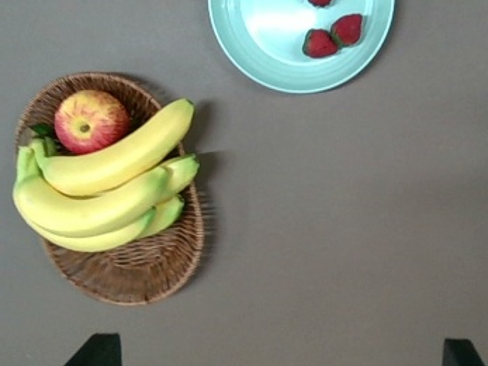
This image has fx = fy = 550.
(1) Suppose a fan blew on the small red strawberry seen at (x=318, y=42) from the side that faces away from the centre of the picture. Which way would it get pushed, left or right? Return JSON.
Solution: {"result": "left"}
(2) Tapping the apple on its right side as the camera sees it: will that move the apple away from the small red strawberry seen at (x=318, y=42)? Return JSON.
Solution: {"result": "yes"}
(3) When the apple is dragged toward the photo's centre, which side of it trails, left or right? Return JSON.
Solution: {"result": "left"}
